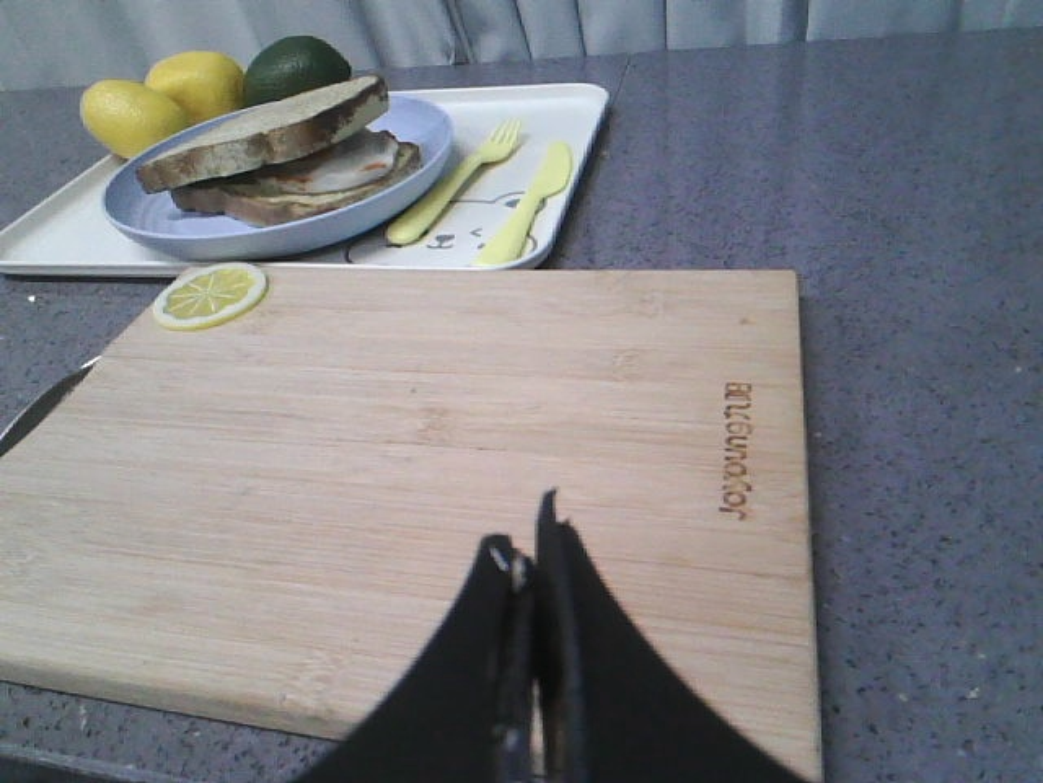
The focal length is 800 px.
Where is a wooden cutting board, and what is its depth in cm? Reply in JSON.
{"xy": [245, 521], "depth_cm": 29.6}
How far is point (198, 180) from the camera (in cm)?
48.6
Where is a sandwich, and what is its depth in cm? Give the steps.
Pixel: (290, 159)
Edges: (170, 193), (386, 131)
Size in the image = √((386 - 170)² + (193 - 131)²) = 225 px
Actual size ≈ 14.1 cm
Depth = focal length × actual size / size in the image = 800 × 14.1 / 225 = 50.1 cm
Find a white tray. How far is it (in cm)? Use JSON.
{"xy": [62, 237], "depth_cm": 55.0}
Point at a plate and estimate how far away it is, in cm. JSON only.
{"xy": [150, 219], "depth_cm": 52.0}
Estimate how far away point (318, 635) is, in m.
0.253
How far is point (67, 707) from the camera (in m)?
0.262
